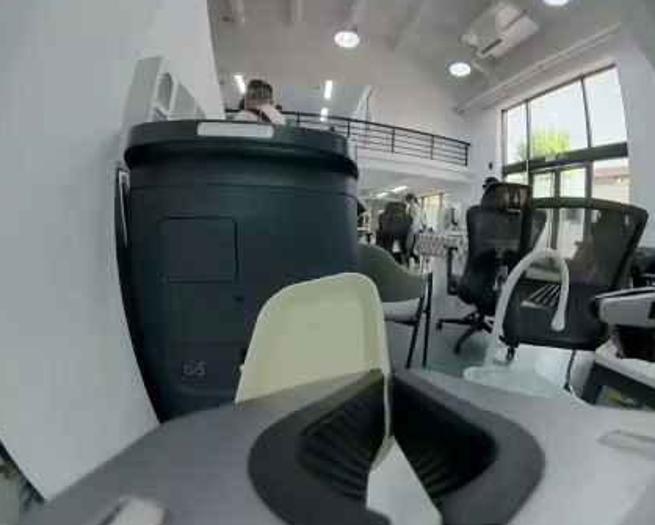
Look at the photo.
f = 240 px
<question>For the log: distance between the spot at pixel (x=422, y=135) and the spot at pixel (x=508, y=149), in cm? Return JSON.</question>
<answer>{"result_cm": 261.1}</answer>
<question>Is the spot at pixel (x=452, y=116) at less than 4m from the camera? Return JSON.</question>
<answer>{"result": false}</answer>
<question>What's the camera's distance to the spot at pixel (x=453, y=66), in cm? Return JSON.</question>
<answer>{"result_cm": 443.7}</answer>
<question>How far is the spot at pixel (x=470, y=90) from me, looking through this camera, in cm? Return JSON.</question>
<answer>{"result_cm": 527.9}</answer>
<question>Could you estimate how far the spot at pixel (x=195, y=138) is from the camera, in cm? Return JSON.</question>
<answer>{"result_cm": 35.9}</answer>
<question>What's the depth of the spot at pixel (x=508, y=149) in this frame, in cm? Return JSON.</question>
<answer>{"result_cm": 497.9}</answer>
